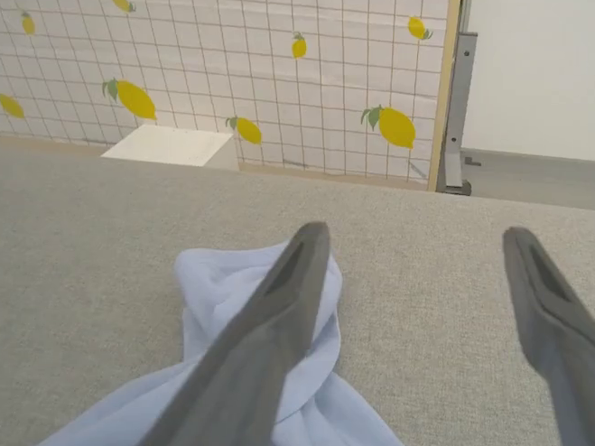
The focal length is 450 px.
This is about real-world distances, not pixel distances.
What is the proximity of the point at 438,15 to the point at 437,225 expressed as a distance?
53.7cm

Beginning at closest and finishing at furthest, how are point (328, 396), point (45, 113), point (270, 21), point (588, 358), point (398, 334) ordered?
point (588, 358) < point (328, 396) < point (398, 334) < point (270, 21) < point (45, 113)

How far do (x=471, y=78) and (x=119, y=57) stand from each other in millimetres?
784

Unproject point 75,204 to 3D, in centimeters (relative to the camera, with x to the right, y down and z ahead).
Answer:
(-20.5, -1.9, 47.2)

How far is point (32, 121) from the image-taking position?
3.974 feet

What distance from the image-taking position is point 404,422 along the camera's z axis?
26.3 centimetres

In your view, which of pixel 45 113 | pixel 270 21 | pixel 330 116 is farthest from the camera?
pixel 45 113

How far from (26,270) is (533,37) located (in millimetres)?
990

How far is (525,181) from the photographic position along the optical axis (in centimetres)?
108.1

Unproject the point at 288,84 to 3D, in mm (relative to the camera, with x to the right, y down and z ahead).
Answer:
(-18, -291, 945)

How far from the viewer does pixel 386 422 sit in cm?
26.4

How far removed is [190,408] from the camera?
2.66 inches

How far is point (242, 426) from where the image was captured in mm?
69

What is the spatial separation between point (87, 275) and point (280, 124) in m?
0.688

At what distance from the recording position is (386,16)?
2.618ft

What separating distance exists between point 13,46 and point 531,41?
1147 millimetres

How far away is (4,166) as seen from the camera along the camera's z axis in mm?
544

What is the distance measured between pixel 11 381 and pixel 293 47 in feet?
2.447

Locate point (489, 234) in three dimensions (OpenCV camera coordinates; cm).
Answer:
(18.2, 1.2, 40.0)

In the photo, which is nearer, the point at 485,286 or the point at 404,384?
the point at 404,384

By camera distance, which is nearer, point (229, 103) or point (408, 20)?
point (408, 20)

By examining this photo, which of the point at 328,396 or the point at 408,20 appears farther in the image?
the point at 408,20

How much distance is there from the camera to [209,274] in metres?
0.329
